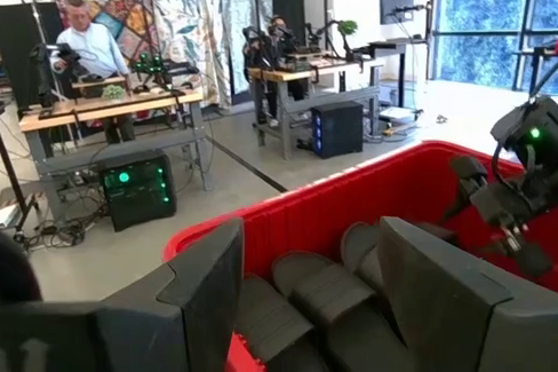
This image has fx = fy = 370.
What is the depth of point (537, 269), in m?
0.458
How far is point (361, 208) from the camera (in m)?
0.644
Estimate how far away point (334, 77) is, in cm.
379.3
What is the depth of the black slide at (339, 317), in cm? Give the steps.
Physical span ≈ 8.6 cm
Opposite edges: (320, 332), (374, 292)
Span in pixels = √((374 − 320)² + (332 − 292)²) = 67 px
Distance from the camera = focal length × physical span / span in pixels = 370 × 8.6 / 67 = 47.5 cm
